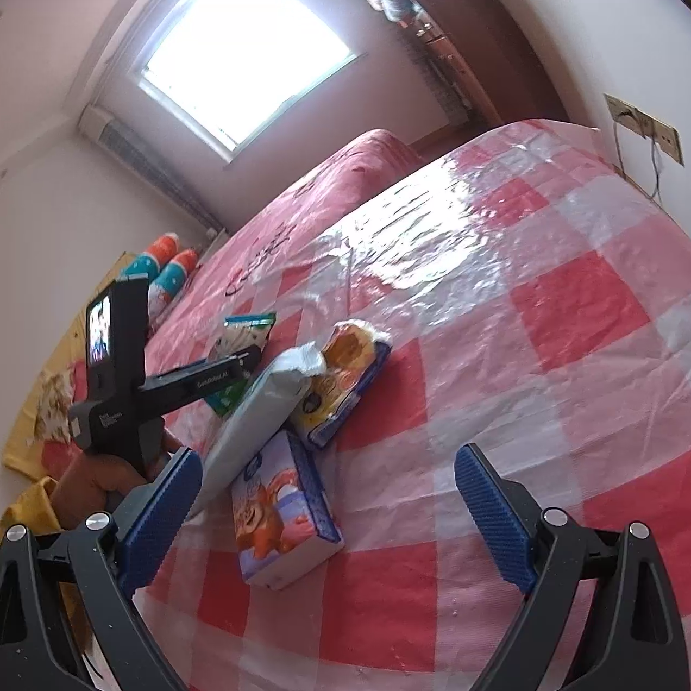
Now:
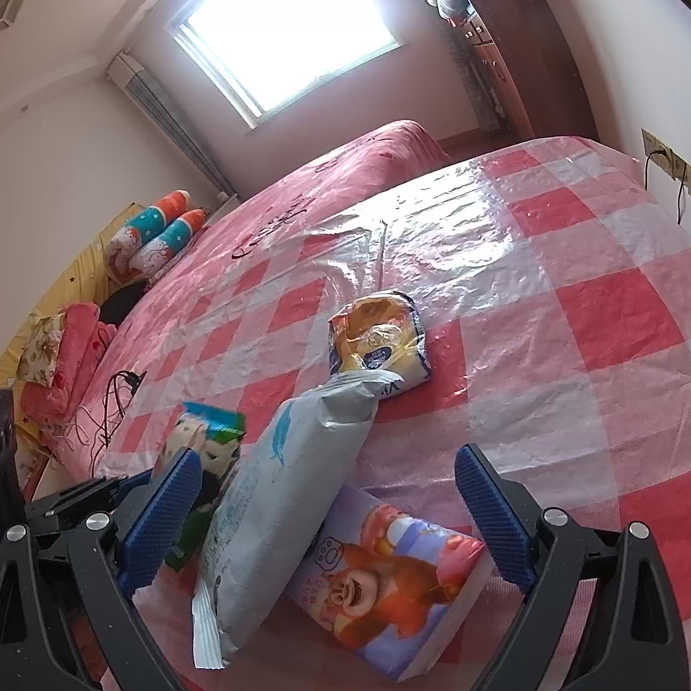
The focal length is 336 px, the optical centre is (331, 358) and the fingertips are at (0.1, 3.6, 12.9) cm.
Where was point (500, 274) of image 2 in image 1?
[455, 284]
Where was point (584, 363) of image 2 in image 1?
[541, 365]
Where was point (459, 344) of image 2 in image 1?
[419, 364]
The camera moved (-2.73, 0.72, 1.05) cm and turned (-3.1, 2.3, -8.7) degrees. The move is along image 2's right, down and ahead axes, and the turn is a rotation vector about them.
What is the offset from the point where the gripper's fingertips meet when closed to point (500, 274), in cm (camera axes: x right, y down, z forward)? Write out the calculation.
In image 1: (455, 284)
Lens distortion: too large to triangulate
Estimated depth ≈ 17.9 cm
Right of the camera ≈ 10.1 cm
Down from the camera ≈ -5.0 cm
Offset = (right, down, depth) − fingertips = (10.1, -5.0, 17.9) − (0.1, 3.6, 12.9) = (10.0, -8.6, 5.0) cm
Would the fingertips close on that exact spot? no
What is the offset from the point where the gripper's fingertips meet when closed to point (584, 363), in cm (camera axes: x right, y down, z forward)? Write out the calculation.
In image 1: (541, 365)
Lens distortion: too large to triangulate
Estimated depth ≈ 11.6 cm
Right of the camera ≈ 11.1 cm
Down from the camera ≈ 0.2 cm
Offset = (right, down, depth) − fingertips = (11.1, 0.2, 11.6) − (0.1, 3.6, 12.9) = (11.0, -3.4, -1.3) cm
Would the fingertips close on that exact spot? no
